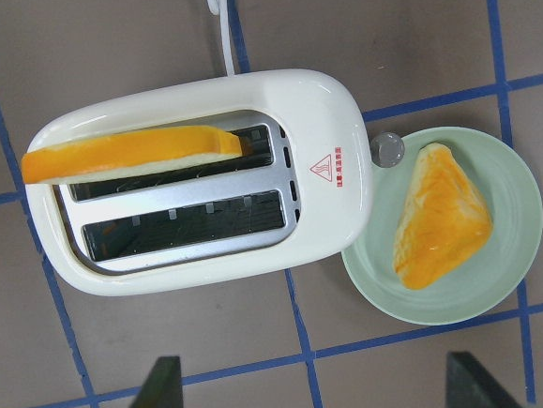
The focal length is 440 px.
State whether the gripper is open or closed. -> The gripper appears to be open, with its two dark fingers far apart at the bottom edge.
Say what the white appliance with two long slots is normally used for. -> Toasting bread
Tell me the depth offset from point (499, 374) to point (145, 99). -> -21.2 cm
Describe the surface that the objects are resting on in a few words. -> Brownish-grey tiles with blue lines
